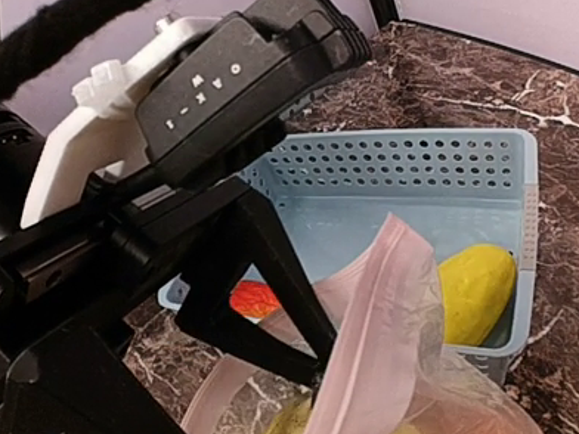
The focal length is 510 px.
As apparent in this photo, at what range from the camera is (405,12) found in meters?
0.778

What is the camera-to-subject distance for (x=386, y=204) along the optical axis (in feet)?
1.663

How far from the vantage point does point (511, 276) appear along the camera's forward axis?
363 mm

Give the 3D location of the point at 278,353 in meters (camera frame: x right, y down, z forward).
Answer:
(-0.004, 0.052, 0.190)

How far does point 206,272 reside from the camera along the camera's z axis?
0.189 meters

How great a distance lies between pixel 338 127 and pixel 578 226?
0.316 meters

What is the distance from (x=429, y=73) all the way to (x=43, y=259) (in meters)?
0.611

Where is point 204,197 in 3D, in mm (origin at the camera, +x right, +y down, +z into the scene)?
(-28, -7, 166)

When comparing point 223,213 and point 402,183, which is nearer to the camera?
point 223,213

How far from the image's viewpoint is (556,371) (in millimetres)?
337

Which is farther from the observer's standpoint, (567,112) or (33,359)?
(567,112)

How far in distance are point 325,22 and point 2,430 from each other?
0.117 meters

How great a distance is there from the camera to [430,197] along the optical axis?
48.4 centimetres

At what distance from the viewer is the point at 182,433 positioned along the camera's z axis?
0.356ft

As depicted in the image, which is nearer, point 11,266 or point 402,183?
point 11,266

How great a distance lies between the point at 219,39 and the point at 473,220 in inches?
15.98

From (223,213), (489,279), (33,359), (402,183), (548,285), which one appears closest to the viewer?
(33,359)

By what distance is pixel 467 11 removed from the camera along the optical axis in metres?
0.663

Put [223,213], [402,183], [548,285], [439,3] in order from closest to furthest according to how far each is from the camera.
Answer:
[223,213]
[548,285]
[402,183]
[439,3]

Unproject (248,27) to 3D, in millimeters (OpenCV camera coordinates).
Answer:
(-7, -37, 93)

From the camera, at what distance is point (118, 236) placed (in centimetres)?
13.5

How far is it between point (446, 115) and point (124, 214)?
503 millimetres
